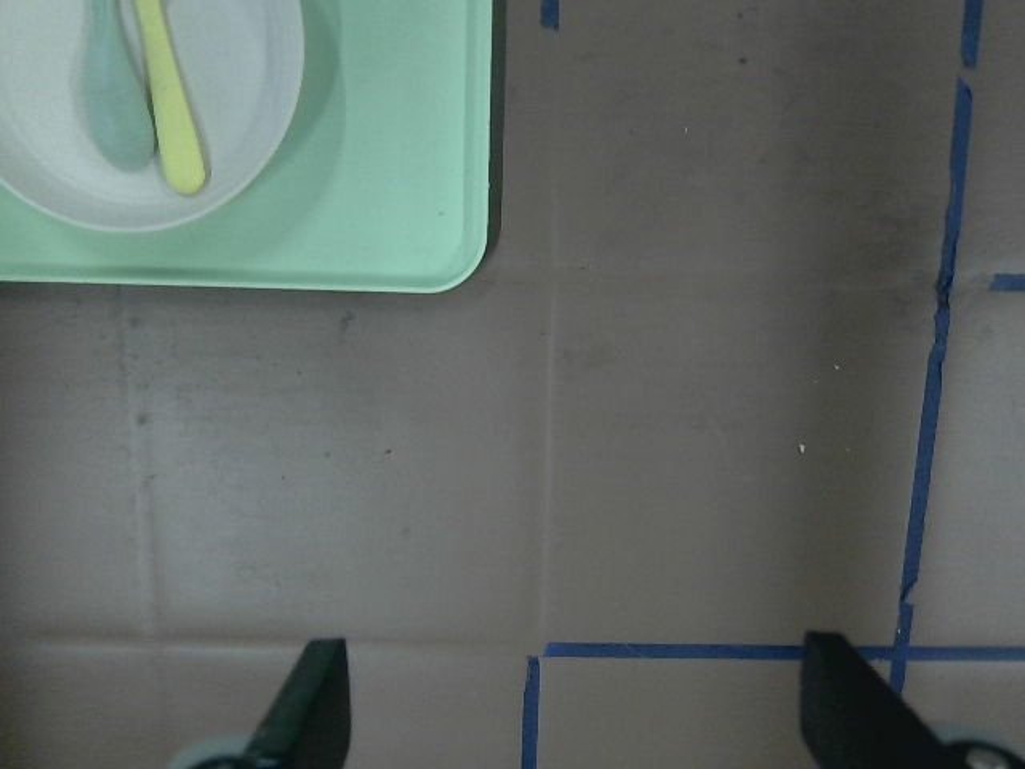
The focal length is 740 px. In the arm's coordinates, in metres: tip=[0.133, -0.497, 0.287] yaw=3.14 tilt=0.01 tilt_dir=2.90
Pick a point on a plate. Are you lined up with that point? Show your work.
Plate: at (241, 48)
Where the gripper would land: (534, 431)
Offset right in the picture ≈ -0.156 m
Offset up in the picture ≈ 0.221 m
Picture right, in the arm's axes = (cos(yaw), sin(yaw)) = (cos(3.14), sin(3.14)) = (-1.000, 0.002)
Picture up, in the arm's axes = (-sin(yaw), cos(yaw)) = (-0.002, -1.000)
Move = offset right * picture right + offset up * picture up = -0.156 * (-1.000, 0.002) + 0.221 * (-0.002, -1.000) = (0.156, -0.221) m
New position = tip + move = (0.133, -0.497) + (0.156, -0.221) = (0.289, -0.718) m
Distance to move = sqrt(0.156^2 + (-0.221)^2) = 0.271 m
Lined up (within 0.02 m)? 0.271 >= 0.02, so no
